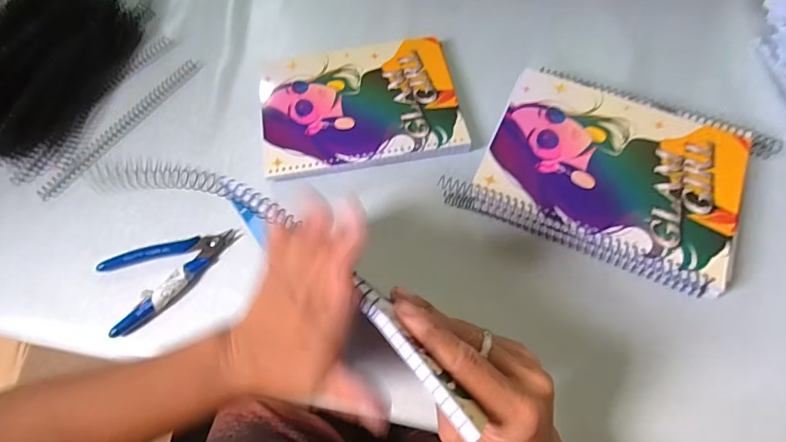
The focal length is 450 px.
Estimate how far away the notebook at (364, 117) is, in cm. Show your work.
Endpoints: (262, 123), (457, 93)
Real span ≈ 20.5 cm
Apparent span = √((457 - 262)² + (123 - 93)²) = 197 px
Distance = focal length × real span / apparent span = 450 × 20.5 / 197 = 46.8 cm
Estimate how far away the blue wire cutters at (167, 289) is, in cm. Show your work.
Endpoints: (97, 271), (238, 231)
Real span ≈ 13.1 cm
Apparent span = √((238 - 97)² + (271 - 231)²) = 147 px
Distance = focal length × real span / apparent span = 450 × 13.1 / 147 = 40.1 cm
